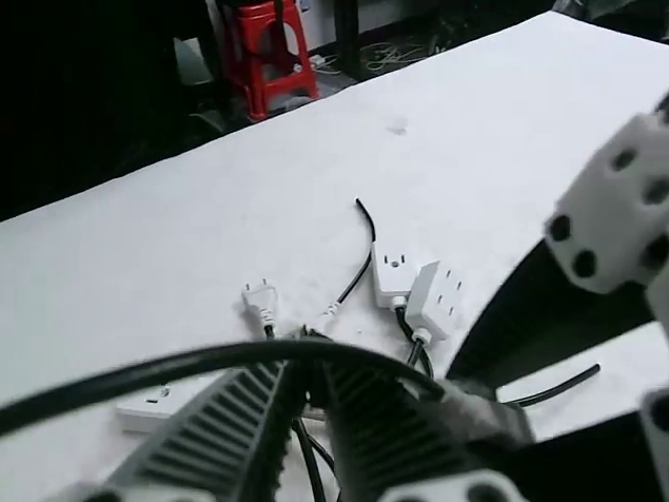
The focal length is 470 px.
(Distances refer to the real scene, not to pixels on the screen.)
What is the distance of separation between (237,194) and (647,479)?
0.406 m

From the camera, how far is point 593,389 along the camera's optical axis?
27.6 cm

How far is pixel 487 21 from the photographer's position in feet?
6.968

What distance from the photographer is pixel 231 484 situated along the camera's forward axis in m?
0.080

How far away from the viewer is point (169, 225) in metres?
0.427

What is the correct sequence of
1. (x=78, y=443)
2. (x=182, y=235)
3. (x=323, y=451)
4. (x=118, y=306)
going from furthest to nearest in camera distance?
(x=182, y=235), (x=118, y=306), (x=78, y=443), (x=323, y=451)

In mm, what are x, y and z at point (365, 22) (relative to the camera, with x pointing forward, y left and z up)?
(2489, -159, 1190)

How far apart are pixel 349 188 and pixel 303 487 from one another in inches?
10.45

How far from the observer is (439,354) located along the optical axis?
0.302m

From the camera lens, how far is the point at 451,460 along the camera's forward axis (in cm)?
8.4

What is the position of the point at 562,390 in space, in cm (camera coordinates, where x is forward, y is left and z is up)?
(27.2, -12.9, -7.9)

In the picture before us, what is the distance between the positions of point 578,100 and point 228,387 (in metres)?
0.541

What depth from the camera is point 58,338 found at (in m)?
0.342

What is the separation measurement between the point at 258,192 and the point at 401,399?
0.371m

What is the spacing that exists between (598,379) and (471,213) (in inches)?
6.50

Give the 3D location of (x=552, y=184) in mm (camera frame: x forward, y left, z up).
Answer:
(417, -190, 58)

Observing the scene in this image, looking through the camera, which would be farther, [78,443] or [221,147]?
[221,147]

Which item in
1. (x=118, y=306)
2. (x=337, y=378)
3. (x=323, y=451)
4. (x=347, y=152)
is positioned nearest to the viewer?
(x=337, y=378)

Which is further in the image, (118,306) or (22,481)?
(118,306)

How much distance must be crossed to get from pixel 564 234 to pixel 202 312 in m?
0.285

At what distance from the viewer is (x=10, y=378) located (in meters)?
0.321

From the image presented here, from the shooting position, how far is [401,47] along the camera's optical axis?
2540mm

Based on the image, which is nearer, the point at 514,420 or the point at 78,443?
the point at 514,420
